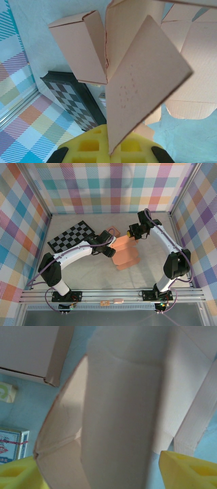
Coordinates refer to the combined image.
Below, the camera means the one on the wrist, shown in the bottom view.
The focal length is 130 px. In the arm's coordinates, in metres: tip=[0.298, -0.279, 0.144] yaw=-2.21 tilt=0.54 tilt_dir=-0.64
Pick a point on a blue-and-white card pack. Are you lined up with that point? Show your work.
Blue-and-white card pack: pixel (11, 444)
Spot straight below the gripper: (107, 442)
Error right in the picture ≈ -0.144 m
Error up in the picture ≈ -0.009 m
Picture right, in the arm's axes = (cos(yaw), sin(yaw)) = (cos(-2.21), sin(-2.21)) = (-0.597, -0.803)
Picture up, in the arm's axes = (-sin(yaw), cos(yaw)) = (0.803, -0.597)
Move = error right × picture right + error up × picture up = -0.144 × (-0.597, -0.803) + (-0.009) × (0.803, -0.597) = (0.079, 0.121) m
Target = tip + move = (0.298, -0.279) + (0.079, 0.121) = (0.377, -0.158) m
Distance to move = √(0.079² + 0.121²) = 0.145 m
Lined up (within 0.02 m)? 0.145 ≥ 0.02, so no
